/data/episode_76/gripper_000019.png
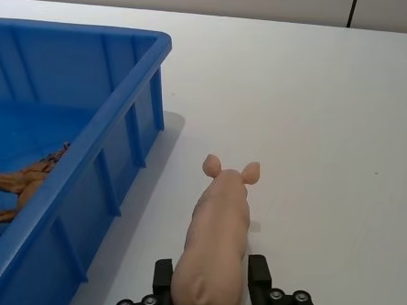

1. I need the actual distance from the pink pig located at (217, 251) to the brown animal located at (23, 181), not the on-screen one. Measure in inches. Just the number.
4.8
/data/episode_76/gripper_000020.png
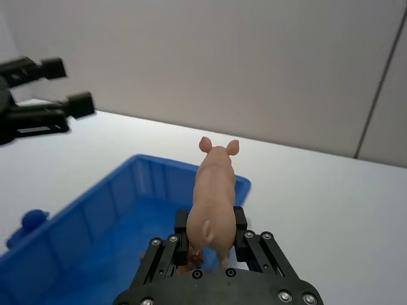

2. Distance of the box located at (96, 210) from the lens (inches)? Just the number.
12.1
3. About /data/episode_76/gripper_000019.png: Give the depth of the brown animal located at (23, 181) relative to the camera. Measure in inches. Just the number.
8.0
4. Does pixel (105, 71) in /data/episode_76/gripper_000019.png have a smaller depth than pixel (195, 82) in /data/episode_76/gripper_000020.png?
yes
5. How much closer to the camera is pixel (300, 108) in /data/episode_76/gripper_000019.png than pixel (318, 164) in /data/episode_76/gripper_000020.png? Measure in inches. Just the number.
6.2
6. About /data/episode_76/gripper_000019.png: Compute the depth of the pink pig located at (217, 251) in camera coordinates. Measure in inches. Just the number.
6.0
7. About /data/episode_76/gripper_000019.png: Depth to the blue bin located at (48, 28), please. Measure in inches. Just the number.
10.7
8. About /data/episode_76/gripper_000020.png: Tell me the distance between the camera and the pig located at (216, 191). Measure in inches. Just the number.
6.0
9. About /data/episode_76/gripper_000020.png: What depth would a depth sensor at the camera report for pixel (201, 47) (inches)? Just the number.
20.8
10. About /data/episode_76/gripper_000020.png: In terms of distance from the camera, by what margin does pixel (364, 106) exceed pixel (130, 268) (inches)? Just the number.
6.8
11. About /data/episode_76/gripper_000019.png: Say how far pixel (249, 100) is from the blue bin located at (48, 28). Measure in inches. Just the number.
6.9
